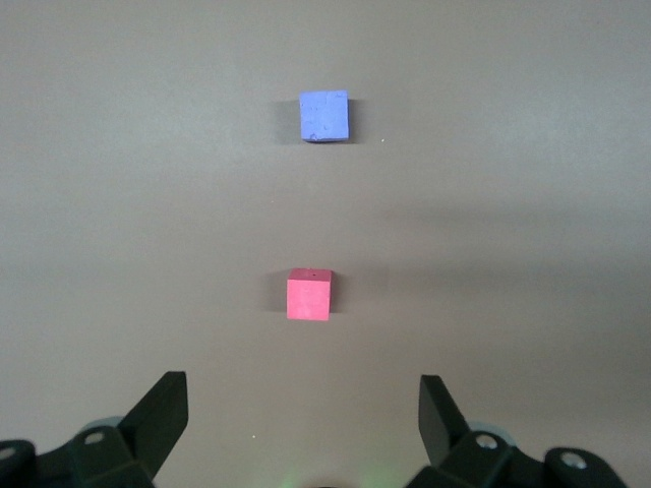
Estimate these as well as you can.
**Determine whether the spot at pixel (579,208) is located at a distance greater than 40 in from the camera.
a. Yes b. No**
b

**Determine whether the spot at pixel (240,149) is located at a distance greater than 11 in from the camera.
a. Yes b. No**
a

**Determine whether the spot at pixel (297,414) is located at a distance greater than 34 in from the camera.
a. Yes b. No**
b

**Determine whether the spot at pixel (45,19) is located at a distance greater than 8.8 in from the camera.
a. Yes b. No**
a

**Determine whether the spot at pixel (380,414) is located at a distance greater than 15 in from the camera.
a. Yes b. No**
a

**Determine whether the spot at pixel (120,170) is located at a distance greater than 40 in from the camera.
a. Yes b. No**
b

